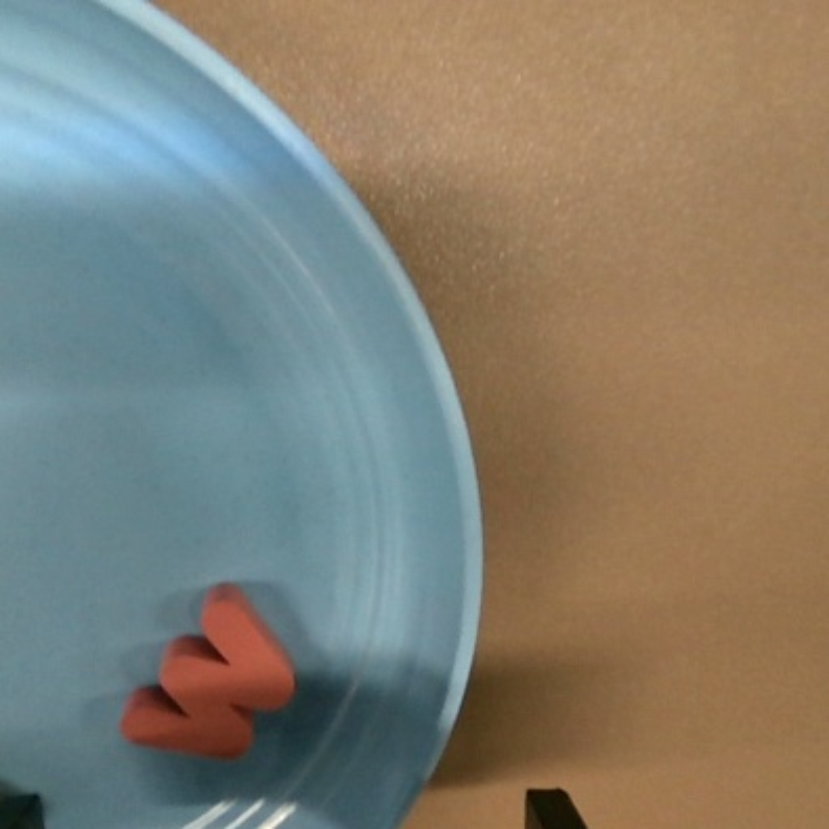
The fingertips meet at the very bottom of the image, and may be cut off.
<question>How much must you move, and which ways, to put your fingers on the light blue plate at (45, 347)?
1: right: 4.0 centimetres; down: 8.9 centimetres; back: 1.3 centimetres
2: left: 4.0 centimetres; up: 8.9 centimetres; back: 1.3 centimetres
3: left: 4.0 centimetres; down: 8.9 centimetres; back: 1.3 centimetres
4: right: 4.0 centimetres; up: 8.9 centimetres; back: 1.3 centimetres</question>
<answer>2</answer>
